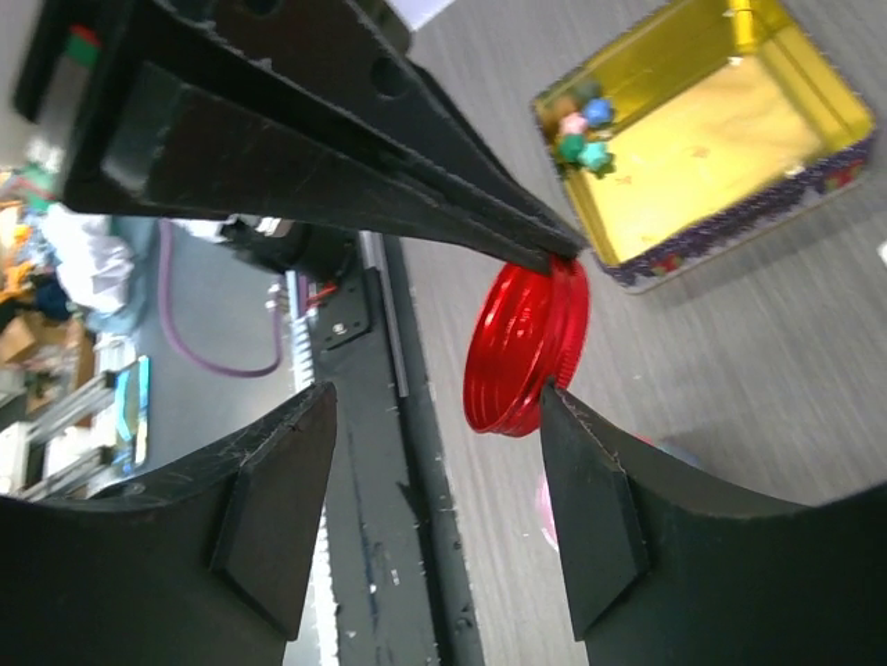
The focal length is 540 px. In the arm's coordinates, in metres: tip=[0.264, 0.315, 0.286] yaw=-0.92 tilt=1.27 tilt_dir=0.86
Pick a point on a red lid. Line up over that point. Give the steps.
Red lid: at (506, 347)
Spot straight below the gripper: (494, 416)
Offset right in the image ~ 0.001 m
Offset up in the image ~ 0.026 m
Image right, in the arm's axes = (cos(yaw), sin(yaw)) = (cos(-0.92), sin(-0.92)) = (0.606, -0.796)
Image up, in the arm's axes = (-sin(yaw), cos(yaw)) = (0.796, 0.606)
Move = offset right * image right + offset up * image up = 0.001 * (0.606, -0.796) + 0.026 * (0.796, 0.606) = (0.021, 0.015) m
New position = tip + move = (0.264, 0.315) + (0.021, 0.015) = (0.285, 0.330) m
Distance to move = sqrt(0.021**2 + 0.015**2) = 0.026 m
Lined up before the move (within 0.02 m)? 0.026 >= 0.02, so no
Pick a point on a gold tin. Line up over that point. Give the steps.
Gold tin: at (738, 128)
Spot straight below the gripper: (494, 416)
Offset right in the image ~ 0.085 m
Offset up in the image ~ 0.235 m
Image right, in the arm's axes = (cos(yaw), sin(yaw)) = (cos(-0.92), sin(-0.92)) = (0.606, -0.796)
Image up, in the arm's axes = (-sin(yaw), cos(yaw)) = (0.796, 0.606)
Move = offset right * image right + offset up * image up = 0.085 * (0.606, -0.796) + 0.235 * (0.796, 0.606) = (0.239, 0.075) m
New position = tip + move = (0.264, 0.315) + (0.239, 0.075) = (0.503, 0.390) m
Distance to move = sqrt(0.239**2 + 0.075**2) = 0.250 m
Lined up before the move (within 0.02 m)? 0.250 >= 0.02, so no
